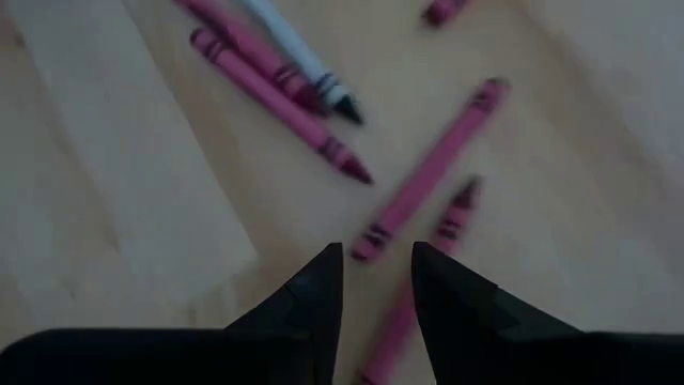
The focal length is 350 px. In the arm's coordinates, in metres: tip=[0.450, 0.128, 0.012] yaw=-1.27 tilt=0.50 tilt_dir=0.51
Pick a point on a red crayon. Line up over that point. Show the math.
Red crayon: pixel (279, 71)
Spot straight below the gripper: (379, 251)
Offset right in the picture ≈ -0.037 m
Offset up in the picture ≈ 0.068 m
Picture right, in the arm's axes = (cos(yaw), sin(yaw)) = (cos(-1.27), sin(-1.27)) = (0.296, -0.955)
Picture up, in the arm's axes = (-sin(yaw), cos(yaw)) = (0.955, 0.296)
Move = offset right · picture right + offset up · picture up = -0.037 · (0.296, -0.955) + 0.068 · (0.955, 0.296) = (0.054, 0.055) m
Target = tip + move = (0.450, 0.128) + (0.054, 0.055) = (0.504, 0.183) m
Length of the move = √(0.054² + 0.055²) = 0.077 m
Lined up to begin with (within 0.02 m)? 0.077 ≥ 0.02, so no
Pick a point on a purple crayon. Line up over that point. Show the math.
Purple crayon: pixel (402, 321)
Spot straight below the gripper: (379, 251)
Offset right in the picture ≈ 0.007 m
Offset up in the picture ≈ -0.025 m
Picture right, in the arm's axes = (cos(yaw), sin(yaw)) = (cos(-1.27), sin(-1.27)) = (0.296, -0.955)
Picture up, in the arm's axes = (-sin(yaw), cos(yaw)) = (0.955, 0.296)
Move = offset right · picture right + offset up · picture up = 0.007 · (0.296, -0.955) + (-0.025) · (0.955, 0.296) = (-0.022, -0.014) m
Target = tip + move = (0.450, 0.128) + (-0.022, -0.014) = (0.428, 0.114) m
Length of the move = √((-0.022)² + (-0.014)²) = 0.026 m
Lined up to begin with (within 0.02 m)? 0.026 ≥ 0.02, so no
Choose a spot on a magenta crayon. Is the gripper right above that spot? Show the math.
Magenta crayon: pixel (207, 43)
Spot straight below the gripper: (379, 251)
Offset right in the picture ≈ -0.068 m
Offset up in the picture ≈ 0.083 m
Picture right, in the arm's axes = (cos(yaw), sin(yaw)) = (cos(-1.27), sin(-1.27)) = (0.296, -0.955)
Picture up, in the arm's axes = (-sin(yaw), cos(yaw)) = (0.955, 0.296)
Move = offset right · picture right + offset up · picture up = -0.068 · (0.296, -0.955) + 0.083 · (0.955, 0.296) = (0.059, 0.090) m
Target = tip + move = (0.450, 0.128) + (0.059, 0.090) = (0.509, 0.218) m
Length of the move = √(0.059² + 0.090²) = 0.108 m
Lined up (within 0.02 m)? 0.108 ≥ 0.02, so no
